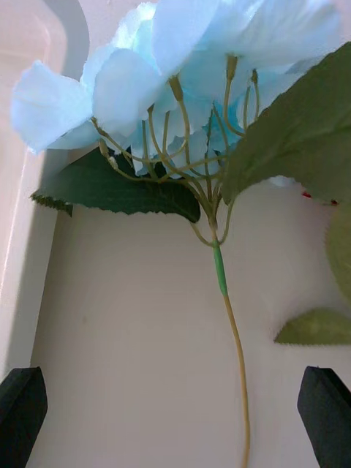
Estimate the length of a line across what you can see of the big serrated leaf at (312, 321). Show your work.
Actual span ≈ 2.3 cm
Endpoints: (312, 309), (312, 344)
Span in the image = 344 - 309 = 35 px
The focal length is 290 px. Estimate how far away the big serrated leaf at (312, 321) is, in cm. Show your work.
Distance from the camera = focal length * actual span / span in the image = 290 * 2.3 / 35 = 19.1 cm
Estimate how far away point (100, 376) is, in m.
0.204
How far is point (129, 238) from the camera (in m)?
0.200
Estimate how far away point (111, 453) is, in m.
0.205
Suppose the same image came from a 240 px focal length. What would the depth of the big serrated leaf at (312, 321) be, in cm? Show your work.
Distance from the camera = focal length * actual span / span in the image = 240 * 2.3 / 35 = 15.8 cm
